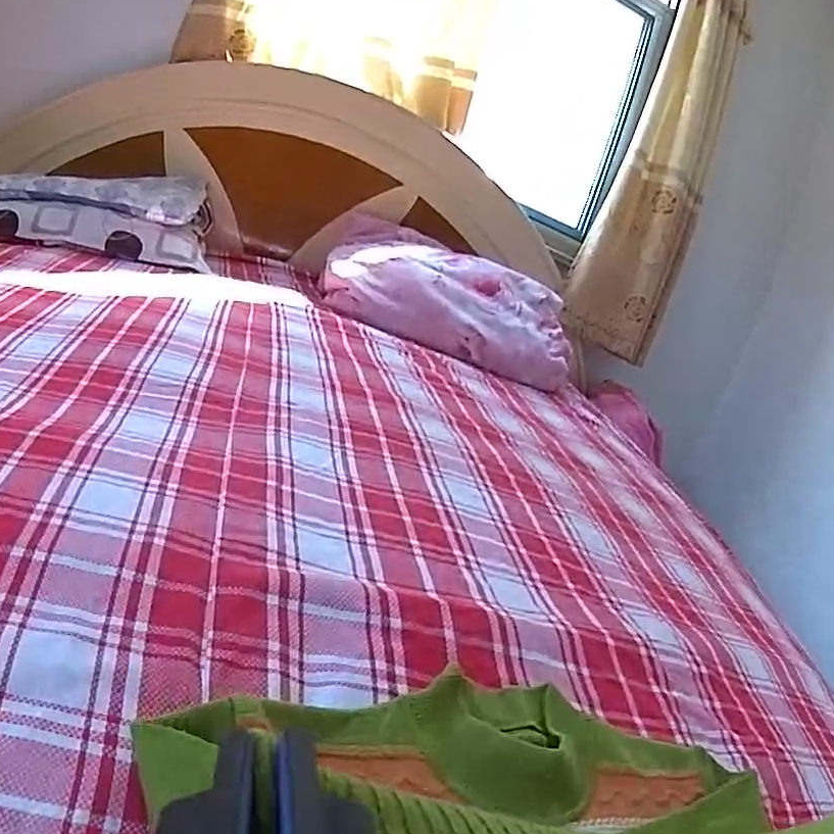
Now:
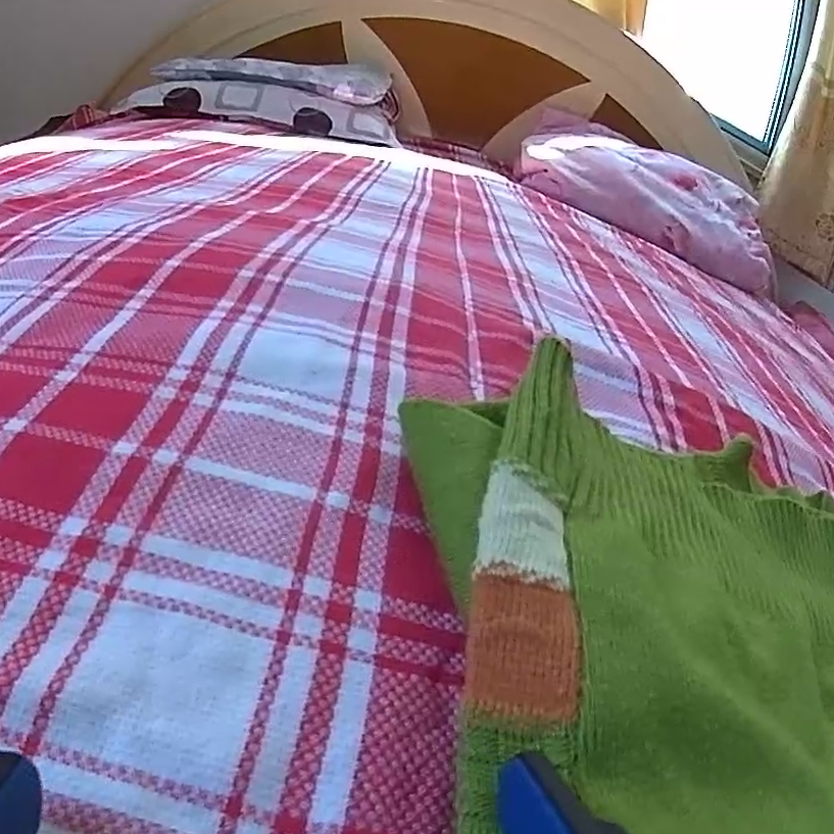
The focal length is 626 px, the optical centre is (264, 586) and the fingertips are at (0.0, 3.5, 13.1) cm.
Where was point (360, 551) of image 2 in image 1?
out of view
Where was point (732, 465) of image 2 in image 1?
[438, 702]
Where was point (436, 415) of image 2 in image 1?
[157, 737]
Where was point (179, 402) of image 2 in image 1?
out of view
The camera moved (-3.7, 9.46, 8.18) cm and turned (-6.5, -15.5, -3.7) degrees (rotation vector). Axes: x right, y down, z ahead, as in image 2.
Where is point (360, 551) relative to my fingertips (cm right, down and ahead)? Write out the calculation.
Match in image 1: out of view, so can't triangulate
Depth by eye ≈ 17.8 cm
Right of the camera = (x − centre x) × depth ÷ focal length = (360 − 264) × 17.8 ÷ 626 = 2.7 cm
Down from the camera = (y − centre y) × depth ÷ focal length = (551 − 586) × 17.8 ÷ 626 = -1.0 cm
From the fingertips = (right, down, depth) − fingertips = (2.7, -1.0, 17.8) − (0.0, 3.5, 13.1) = (2.7, -4.5, 4.7) cm
Between the fingers? no
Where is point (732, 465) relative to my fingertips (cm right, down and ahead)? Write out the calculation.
Match in image 1: (438, 702)
Lens distortion: too large to triangulate
Depth by eye ≈ 23.1 cm
Right of the camera ≈ 22.1 cm
Down from the camera ≈ -5.7 cm
From the fingertips = (right, down, depth) − fingertips = (22.1, -5.7, 23.1) − (0.0, 3.5, 13.1) = (22.1, -9.2, 10.0) cm
Between the fingers? no
